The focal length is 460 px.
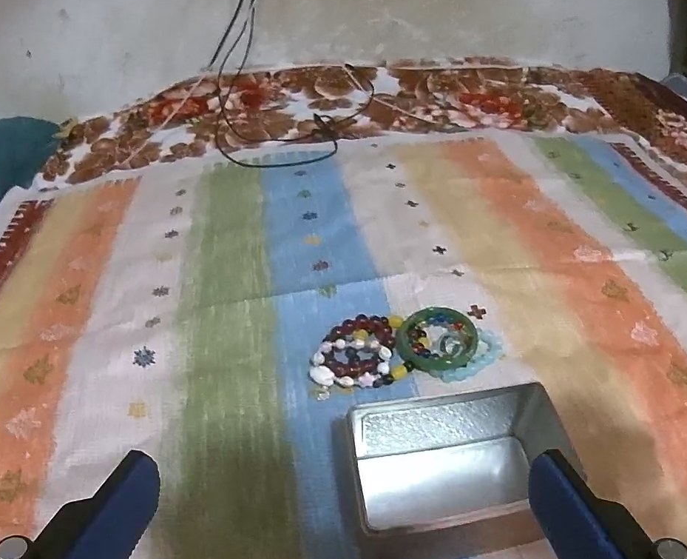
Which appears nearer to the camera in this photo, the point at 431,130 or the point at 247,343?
the point at 247,343

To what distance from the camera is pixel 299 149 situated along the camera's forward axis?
2.631ft

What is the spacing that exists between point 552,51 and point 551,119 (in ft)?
1.05

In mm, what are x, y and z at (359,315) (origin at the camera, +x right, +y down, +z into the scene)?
(16, 34, 443)

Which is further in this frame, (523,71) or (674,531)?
(523,71)

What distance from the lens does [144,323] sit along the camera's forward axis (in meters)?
0.46

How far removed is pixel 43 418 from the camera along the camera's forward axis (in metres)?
0.35

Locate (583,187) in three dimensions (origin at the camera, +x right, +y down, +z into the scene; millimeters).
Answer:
(406, -166, 691)

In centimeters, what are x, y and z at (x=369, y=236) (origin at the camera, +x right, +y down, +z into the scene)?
(3.2, -5.4, 56.9)

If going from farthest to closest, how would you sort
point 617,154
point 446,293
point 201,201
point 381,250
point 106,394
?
point 617,154 → point 201,201 → point 381,250 → point 446,293 → point 106,394

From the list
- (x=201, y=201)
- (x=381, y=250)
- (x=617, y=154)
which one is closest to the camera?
(x=381, y=250)

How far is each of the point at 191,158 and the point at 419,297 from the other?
0.54 metres

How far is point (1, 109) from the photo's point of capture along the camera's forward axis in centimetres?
88.0

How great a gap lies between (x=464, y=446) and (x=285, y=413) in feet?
0.48

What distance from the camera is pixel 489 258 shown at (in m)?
0.52

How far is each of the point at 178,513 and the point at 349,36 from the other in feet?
3.38

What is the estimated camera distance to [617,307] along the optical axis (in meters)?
0.45

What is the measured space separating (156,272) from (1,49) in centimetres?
89.5

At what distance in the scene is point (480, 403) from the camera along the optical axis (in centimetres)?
30.2

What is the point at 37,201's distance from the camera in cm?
72.4

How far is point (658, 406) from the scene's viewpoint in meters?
0.34

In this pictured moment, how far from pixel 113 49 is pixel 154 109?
20.0 cm
